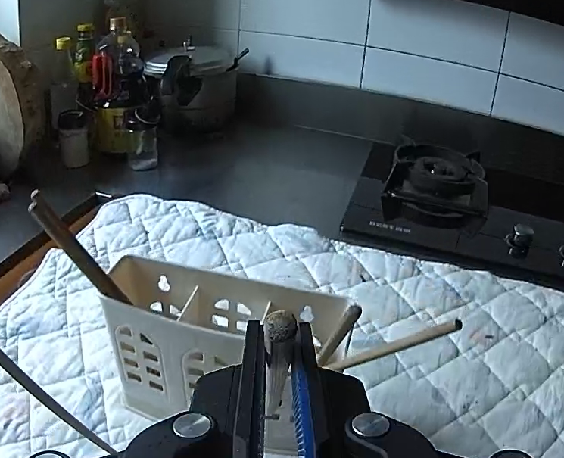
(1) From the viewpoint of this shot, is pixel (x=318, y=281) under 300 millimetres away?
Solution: No
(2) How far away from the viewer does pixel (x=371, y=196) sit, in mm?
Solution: It's about 866 millimetres away.
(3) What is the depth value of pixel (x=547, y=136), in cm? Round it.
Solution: Pixel (x=547, y=136) sits about 97 centimetres away.
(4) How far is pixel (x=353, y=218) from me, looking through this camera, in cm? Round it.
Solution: It's about 79 centimetres away.
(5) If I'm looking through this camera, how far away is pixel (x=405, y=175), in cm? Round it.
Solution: Roughly 89 centimetres.
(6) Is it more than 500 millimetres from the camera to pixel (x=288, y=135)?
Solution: Yes
